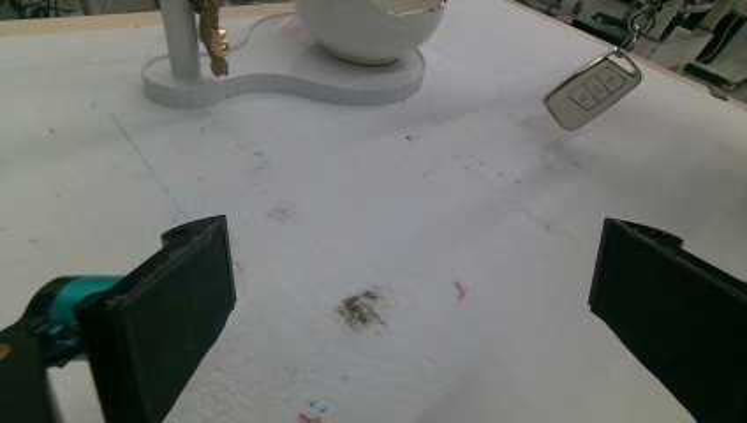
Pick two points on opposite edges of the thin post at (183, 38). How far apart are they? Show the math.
Physical size ≈ 2.0 cm
Edge pixels: (166, 41), (196, 36)
Apparent size = √((196 - 166)² + (41 - 36)²) = 30 px
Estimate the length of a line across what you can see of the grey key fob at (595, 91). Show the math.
Physical size ≈ 4.0 cm
Edge pixels: (579, 70), (607, 108)
Apparent size = √((607 - 579)² + (108 - 70)²) = 47 px
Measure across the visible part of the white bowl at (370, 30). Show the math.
Physical size ≈ 10.3 cm
Edge pixels: (310, 33), (432, 33)
Apparent size = 432 - 310 = 122 px
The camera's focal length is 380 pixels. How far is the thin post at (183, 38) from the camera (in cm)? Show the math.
Distance = focal length · physical size / apparent size = 380 · 2.0 / 30 = 25.3 cm
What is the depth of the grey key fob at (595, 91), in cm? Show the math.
Distance = focal length · physical size / apparent size = 380 · 4.0 / 47 = 32.3 cm
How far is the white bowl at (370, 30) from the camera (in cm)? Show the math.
Distance = focal length · physical size / apparent size = 380 · 10.3 / 122 = 32.1 cm
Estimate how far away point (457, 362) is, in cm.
17.5
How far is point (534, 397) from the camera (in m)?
0.170
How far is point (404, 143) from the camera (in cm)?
29.1
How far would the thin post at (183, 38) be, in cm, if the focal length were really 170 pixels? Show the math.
Distance = focal length · physical size / apparent size = 170 · 2.0 / 30 = 11.3 cm
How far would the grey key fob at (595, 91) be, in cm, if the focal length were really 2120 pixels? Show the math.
Distance = focal length · physical size / apparent size = 2120 · 4.0 / 47 = 180.4 cm
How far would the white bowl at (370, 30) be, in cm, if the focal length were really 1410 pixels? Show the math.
Distance = focal length · physical size / apparent size = 1410 · 10.3 / 122 = 119.0 cm
